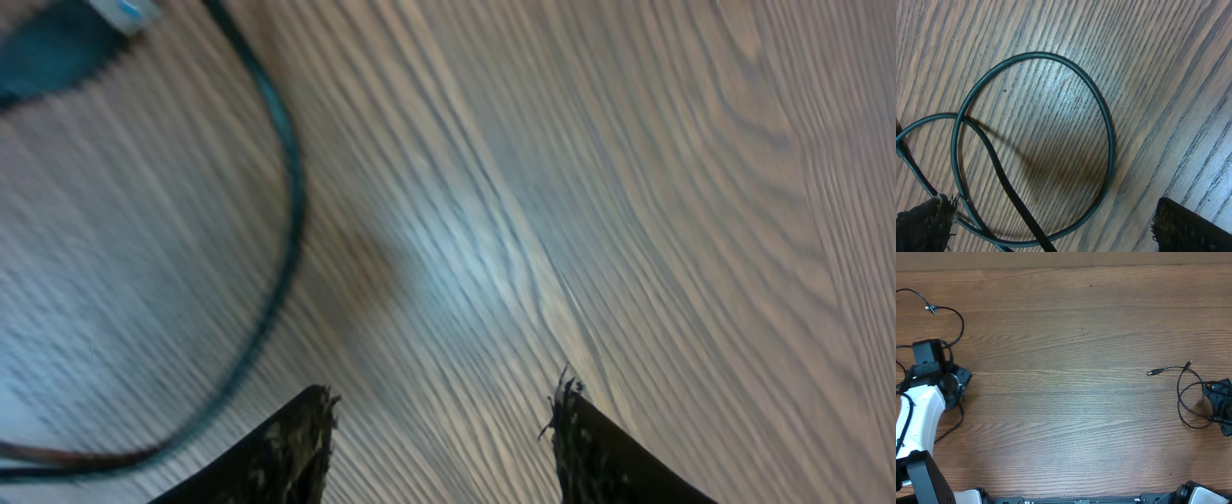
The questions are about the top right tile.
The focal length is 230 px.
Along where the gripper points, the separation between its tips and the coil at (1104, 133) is 52 mm.
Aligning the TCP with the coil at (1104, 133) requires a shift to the right.
